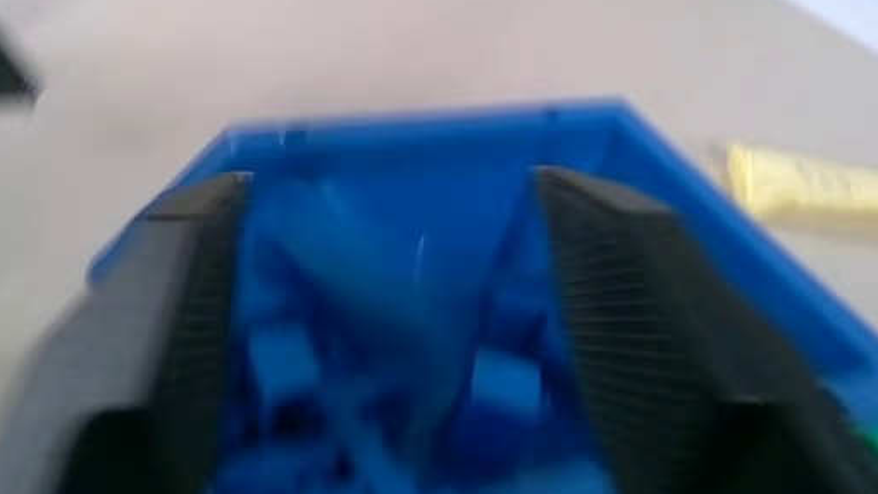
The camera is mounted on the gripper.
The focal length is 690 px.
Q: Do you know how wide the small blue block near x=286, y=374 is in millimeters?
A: 19
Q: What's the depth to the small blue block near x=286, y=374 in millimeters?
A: 184
